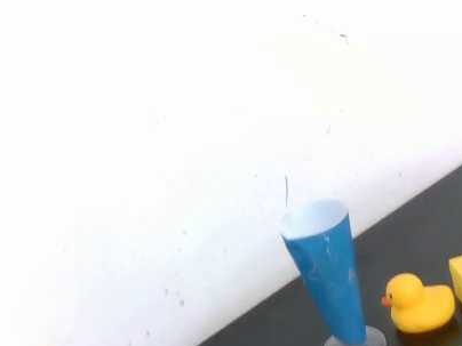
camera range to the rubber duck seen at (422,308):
573 millimetres.
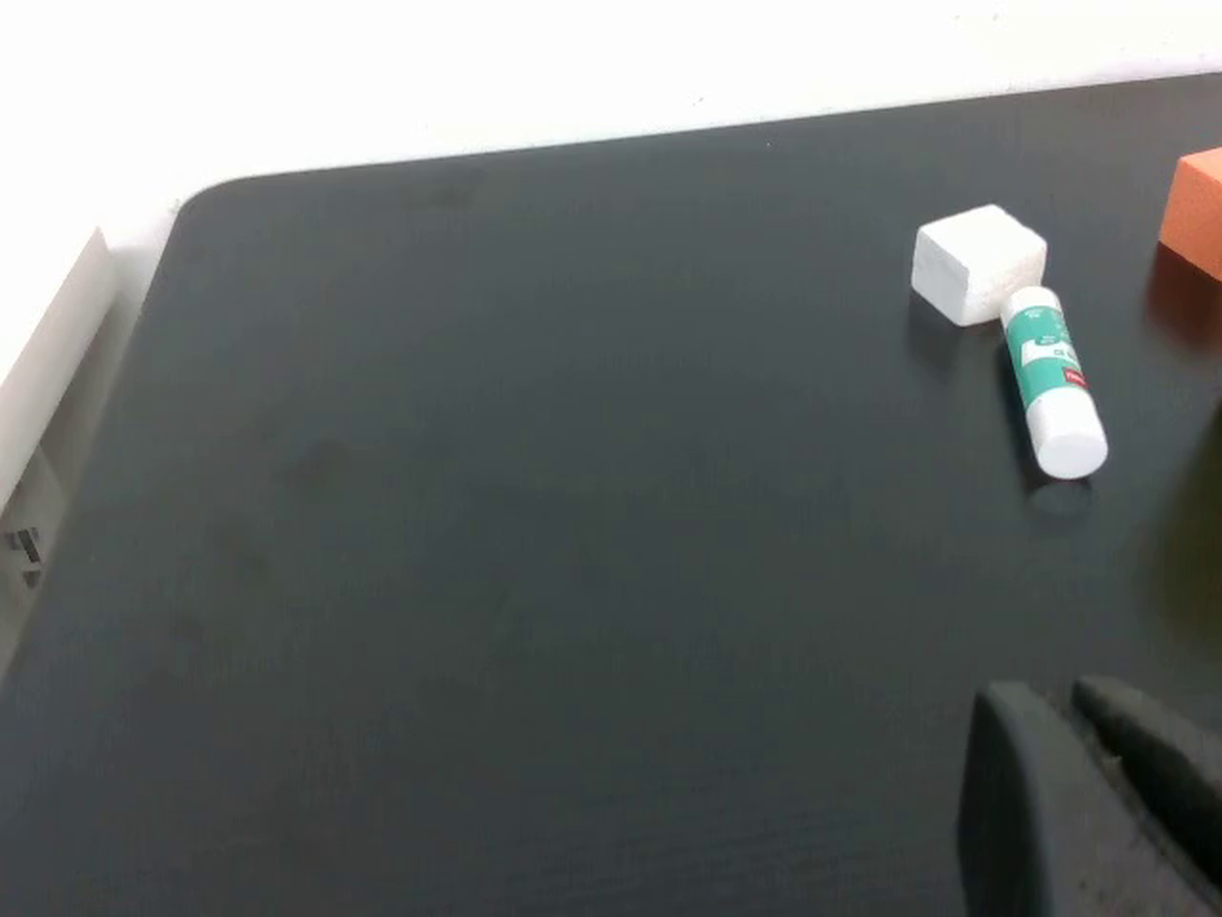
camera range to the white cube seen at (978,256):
432 millimetres.
